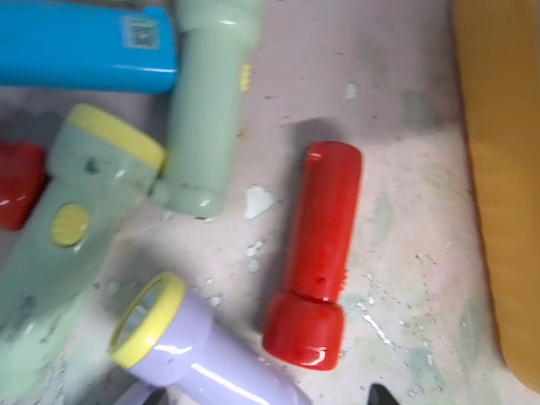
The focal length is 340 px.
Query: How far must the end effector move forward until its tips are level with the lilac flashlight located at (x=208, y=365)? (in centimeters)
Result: Roughly 5.4 centimeters.
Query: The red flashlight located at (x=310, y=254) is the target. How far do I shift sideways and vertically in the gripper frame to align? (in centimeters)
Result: Right by 2.4 centimeters; down by 2.8 centimeters.
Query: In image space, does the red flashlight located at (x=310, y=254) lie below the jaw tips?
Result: No.
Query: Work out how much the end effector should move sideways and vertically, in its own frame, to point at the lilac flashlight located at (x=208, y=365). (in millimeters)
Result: Left by 29 millimeters; down by 59 millimeters.
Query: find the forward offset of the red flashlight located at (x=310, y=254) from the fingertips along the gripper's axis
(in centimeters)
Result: Roughly 9.6 centimeters.
